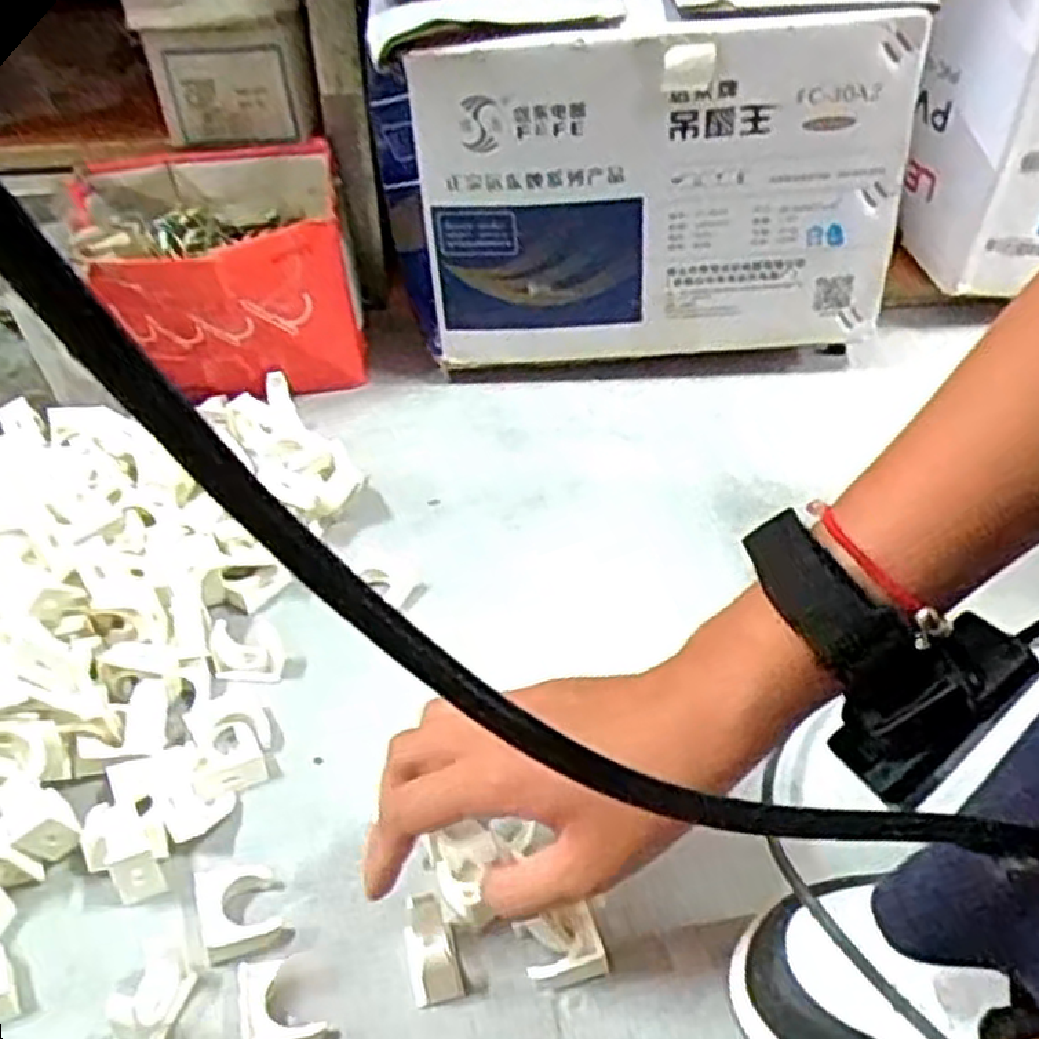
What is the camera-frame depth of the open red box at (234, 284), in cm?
71.5
